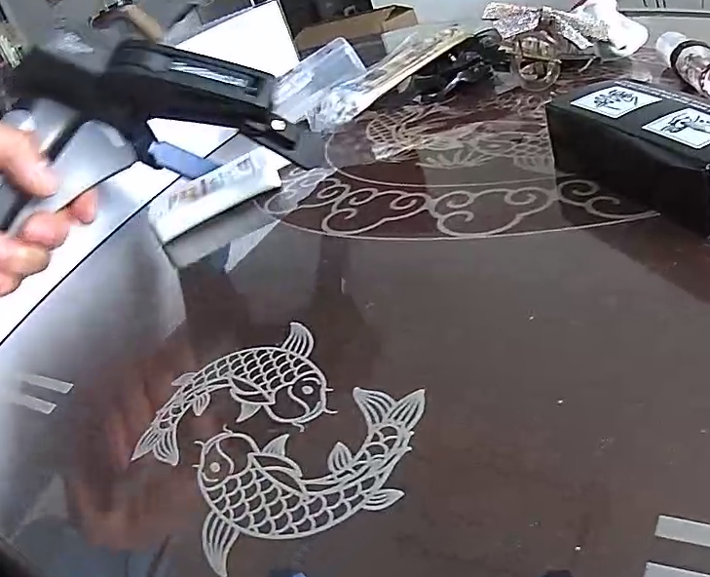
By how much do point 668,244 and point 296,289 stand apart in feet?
0.526

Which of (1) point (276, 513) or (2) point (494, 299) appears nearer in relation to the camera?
(1) point (276, 513)

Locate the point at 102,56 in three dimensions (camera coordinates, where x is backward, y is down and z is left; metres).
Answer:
(-0.231, -0.106, 0.110)

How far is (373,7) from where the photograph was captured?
3160 mm

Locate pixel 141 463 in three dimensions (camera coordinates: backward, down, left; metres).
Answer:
(-0.212, 0.063, 0.083)

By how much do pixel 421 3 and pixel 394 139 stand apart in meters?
3.036

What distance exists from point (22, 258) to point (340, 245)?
149mm

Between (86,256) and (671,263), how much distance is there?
1.267ft

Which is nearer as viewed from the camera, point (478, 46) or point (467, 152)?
point (467, 152)

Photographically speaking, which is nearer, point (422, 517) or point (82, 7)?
point (422, 517)

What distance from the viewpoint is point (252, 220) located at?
0.351 m

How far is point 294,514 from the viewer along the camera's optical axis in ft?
0.553

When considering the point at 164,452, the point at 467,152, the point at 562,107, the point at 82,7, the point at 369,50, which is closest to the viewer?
the point at 164,452

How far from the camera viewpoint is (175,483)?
19.7cm

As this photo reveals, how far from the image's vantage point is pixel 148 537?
0.591 ft

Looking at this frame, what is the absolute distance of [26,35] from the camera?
446.9 cm

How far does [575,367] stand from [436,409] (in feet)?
0.152

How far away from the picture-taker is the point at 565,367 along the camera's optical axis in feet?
0.591

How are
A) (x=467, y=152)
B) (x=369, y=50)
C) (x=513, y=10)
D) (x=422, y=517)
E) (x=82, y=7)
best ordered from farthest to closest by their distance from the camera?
1. (x=82, y=7)
2. (x=369, y=50)
3. (x=513, y=10)
4. (x=467, y=152)
5. (x=422, y=517)

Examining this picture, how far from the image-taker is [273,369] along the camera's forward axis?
22.9cm

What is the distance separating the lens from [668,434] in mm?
147

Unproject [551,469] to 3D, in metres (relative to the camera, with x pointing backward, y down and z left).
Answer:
(-0.152, 0.048, -0.054)

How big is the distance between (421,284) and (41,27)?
18.278 feet
